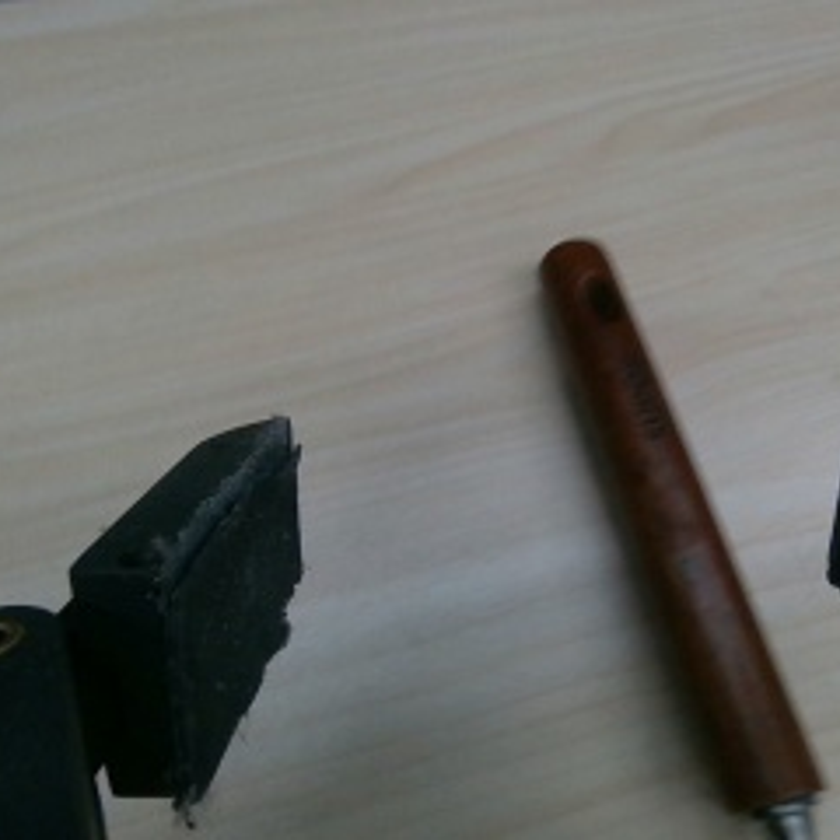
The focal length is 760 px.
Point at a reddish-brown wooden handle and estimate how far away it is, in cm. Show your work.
Pixel: (673, 533)
Endpoints: (639, 559), (720, 526)
Span in the image = √((720 − 639)² + (559 − 526)²) = 87 px
Real span ≈ 1.7 cm
Distance from the camera = focal length × real span / span in the image = 760 × 1.7 / 87 = 14.9 cm
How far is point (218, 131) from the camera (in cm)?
21.3
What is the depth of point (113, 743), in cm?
6.9
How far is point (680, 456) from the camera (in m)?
0.154
